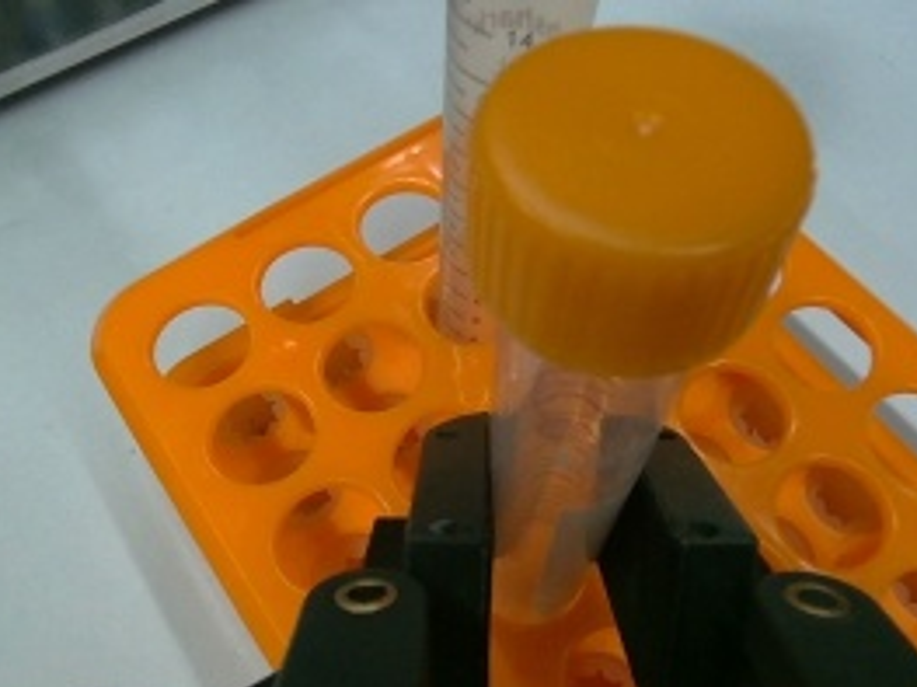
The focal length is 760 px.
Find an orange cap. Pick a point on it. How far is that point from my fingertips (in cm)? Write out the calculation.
Where the fingertips would meet: at (530, 462), depth ≈ 11.2 cm
Orange cap: at (643, 155), depth ≈ 4.4 cm
Ahead = object depth − fingertip depth = 4.4 − 11.2 = -6.8 cm
Right of the fingertips ≈ 0.1 cm
Down from the fingertips ≈ -2.2 cm
Distance = √(ahead² + right² + down²) = √((-6.8)² + 0.1² + (-2.2)²) = 7.1 cm
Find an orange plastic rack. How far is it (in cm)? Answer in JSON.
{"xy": [897, 493], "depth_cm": 12.4}
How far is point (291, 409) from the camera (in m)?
0.134
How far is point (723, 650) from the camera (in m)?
0.074
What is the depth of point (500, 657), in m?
0.096
